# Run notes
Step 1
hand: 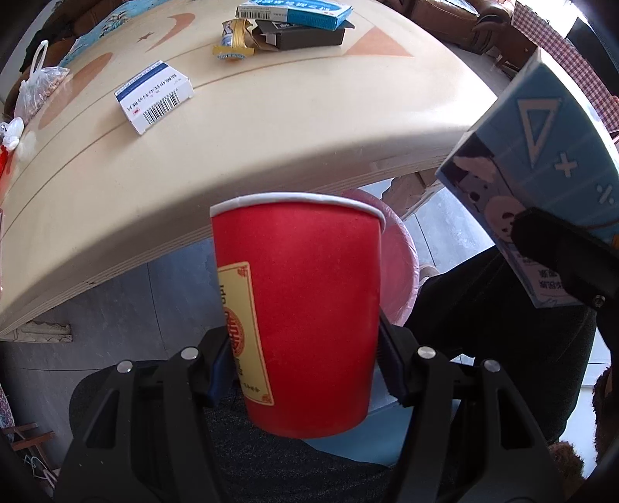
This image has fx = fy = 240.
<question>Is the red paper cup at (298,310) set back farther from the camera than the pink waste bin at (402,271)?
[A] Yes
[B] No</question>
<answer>B</answer>
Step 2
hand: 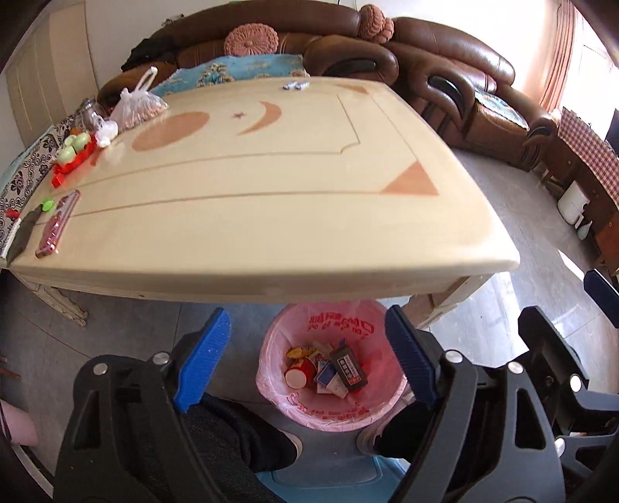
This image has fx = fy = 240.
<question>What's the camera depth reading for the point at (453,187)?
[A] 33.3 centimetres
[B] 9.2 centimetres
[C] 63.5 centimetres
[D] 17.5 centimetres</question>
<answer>A</answer>
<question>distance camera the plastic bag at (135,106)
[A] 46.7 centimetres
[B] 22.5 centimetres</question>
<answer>A</answer>
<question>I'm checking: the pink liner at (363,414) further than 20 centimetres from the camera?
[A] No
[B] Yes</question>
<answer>B</answer>
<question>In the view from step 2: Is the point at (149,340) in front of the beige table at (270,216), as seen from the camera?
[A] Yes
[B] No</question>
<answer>B</answer>
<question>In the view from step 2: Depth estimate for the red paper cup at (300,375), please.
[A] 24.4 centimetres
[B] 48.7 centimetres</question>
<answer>B</answer>
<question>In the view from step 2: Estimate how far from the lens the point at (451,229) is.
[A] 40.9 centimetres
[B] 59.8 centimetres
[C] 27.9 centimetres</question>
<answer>C</answer>
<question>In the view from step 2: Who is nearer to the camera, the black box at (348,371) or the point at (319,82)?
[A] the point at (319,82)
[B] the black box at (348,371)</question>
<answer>B</answer>
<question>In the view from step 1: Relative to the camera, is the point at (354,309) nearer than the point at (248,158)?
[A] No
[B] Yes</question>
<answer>B</answer>
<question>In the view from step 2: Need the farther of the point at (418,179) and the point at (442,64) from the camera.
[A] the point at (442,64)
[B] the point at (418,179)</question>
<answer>A</answer>
